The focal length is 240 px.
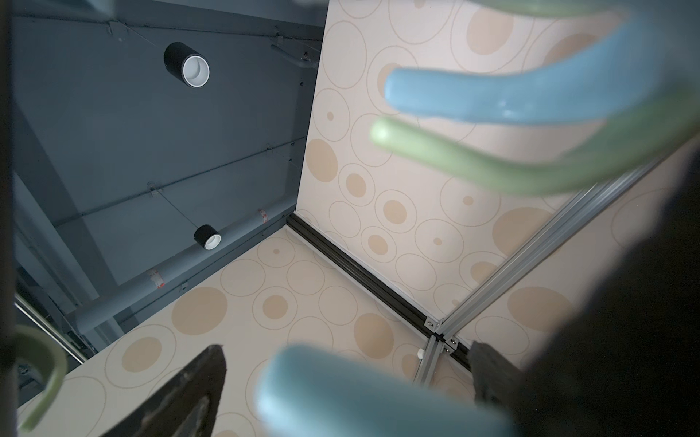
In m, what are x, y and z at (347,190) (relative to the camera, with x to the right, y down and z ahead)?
(0.000, -0.064, 0.604)

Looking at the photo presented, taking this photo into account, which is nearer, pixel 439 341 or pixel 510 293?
pixel 510 293

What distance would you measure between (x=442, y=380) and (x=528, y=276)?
0.998ft

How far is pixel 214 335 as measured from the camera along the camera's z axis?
50.0 cm

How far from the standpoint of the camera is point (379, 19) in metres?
0.409

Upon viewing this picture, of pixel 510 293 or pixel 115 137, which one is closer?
pixel 510 293

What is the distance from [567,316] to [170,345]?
75.4cm

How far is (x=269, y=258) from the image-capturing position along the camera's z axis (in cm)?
66.7

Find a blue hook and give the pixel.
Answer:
(492, 98)

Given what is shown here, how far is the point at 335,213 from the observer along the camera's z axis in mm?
664

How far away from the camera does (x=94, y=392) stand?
394mm

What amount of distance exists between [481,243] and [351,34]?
1.451ft

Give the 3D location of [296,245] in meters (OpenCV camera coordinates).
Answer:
(-0.151, 0.077, 0.727)

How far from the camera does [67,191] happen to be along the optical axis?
6.230 ft

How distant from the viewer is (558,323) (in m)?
0.474

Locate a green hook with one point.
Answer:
(492, 162)

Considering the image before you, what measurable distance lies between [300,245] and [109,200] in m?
2.405

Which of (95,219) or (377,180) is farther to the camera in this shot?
(95,219)

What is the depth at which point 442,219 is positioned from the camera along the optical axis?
504 mm
